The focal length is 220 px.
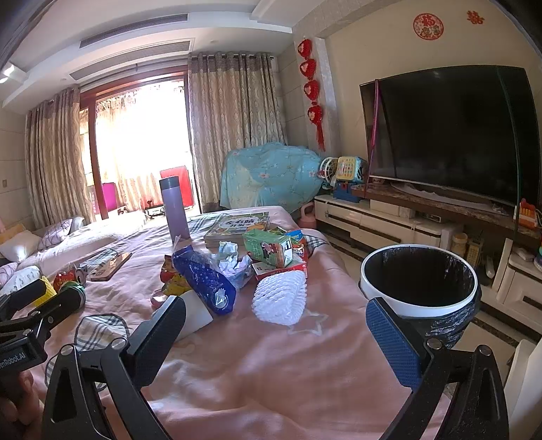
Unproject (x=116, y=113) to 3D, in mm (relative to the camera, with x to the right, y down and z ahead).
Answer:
(-2239, -1602, 2263)

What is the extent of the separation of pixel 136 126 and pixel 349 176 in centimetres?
289.9

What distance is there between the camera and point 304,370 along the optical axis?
169 millimetres

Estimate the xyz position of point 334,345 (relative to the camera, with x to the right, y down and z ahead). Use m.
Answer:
(0.068, 0.131, 0.194)

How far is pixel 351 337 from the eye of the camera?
0.197 m

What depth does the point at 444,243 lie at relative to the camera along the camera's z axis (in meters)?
0.770

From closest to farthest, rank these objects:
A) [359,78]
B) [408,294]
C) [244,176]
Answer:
[408,294] < [359,78] < [244,176]

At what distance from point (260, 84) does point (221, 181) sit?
1.356m

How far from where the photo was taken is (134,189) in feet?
9.415

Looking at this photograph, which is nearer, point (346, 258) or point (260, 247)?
point (260, 247)

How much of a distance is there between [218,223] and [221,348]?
444mm

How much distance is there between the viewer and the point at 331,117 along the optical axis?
1783 millimetres

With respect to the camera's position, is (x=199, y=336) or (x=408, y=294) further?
(x=408, y=294)

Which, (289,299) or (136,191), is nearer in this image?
(289,299)

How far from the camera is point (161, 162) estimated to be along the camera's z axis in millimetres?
2845

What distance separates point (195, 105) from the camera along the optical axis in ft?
7.016

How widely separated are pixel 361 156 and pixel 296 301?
1.678 metres

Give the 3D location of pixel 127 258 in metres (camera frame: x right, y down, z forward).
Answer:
(-0.405, 0.101, 0.506)

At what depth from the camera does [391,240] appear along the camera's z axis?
107.4 cm

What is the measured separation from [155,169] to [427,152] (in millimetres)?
3258

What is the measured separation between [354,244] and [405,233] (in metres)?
0.445

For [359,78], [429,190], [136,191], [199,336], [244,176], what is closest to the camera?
[199,336]

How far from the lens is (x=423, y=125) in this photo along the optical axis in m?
0.961
